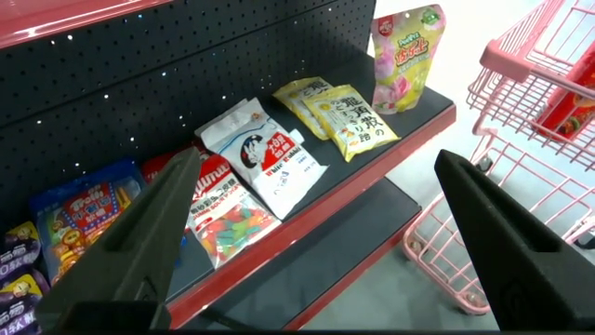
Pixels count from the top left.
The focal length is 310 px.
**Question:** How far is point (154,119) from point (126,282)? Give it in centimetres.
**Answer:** 55.8 centimetres.

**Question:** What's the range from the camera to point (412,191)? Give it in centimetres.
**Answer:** 102.4 centimetres.

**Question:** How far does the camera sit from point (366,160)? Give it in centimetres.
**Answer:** 58.7 centimetres.

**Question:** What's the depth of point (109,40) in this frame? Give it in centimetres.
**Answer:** 44.6 centimetres.

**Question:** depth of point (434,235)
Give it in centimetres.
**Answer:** 93.7 centimetres.

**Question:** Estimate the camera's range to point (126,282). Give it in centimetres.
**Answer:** 6.9 centimetres.

